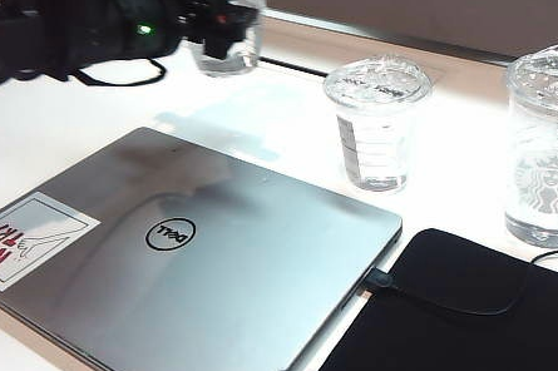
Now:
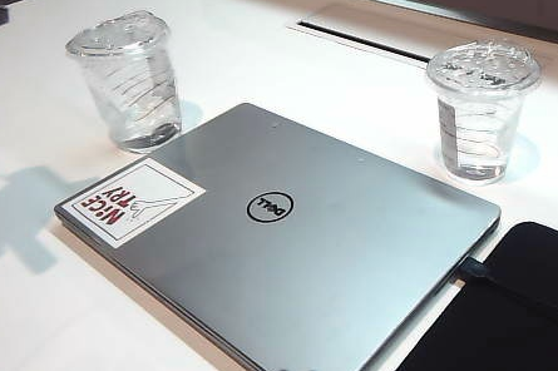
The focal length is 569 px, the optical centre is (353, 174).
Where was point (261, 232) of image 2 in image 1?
[162, 261]
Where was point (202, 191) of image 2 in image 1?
[96, 222]
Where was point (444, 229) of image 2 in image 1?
[349, 243]
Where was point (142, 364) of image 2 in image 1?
out of view
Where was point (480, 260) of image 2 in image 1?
[385, 270]
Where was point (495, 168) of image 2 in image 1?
[397, 178]
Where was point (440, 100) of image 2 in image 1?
[339, 116]
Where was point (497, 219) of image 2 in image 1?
[399, 229]
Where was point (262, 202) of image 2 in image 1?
[162, 229]
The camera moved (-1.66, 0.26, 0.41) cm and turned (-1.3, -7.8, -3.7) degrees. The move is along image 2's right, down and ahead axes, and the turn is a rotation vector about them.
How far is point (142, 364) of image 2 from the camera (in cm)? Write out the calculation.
Match in image 1: out of view, so can't triangulate
Estimated depth ≈ 39.1 cm
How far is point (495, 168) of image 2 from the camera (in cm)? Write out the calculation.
Match in image 1: (397, 178)
Lens distortion: small
Without the rotation = (397, 178) rotated by (1.3, 7.8, 3.7) degrees = (476, 170)
Parallax in x = 476 - 495 = -19 px
Pixels from centre = 476 - 353 = 123 px
Depth = (focal length * move right - pixels from centre * move ahead) / parallax = (569 * (-1.66) - 123 * 0.41) / (-19) = (-944.54 - 50.43) / (-19) = -994.97 / (-19) = 52.4 cm
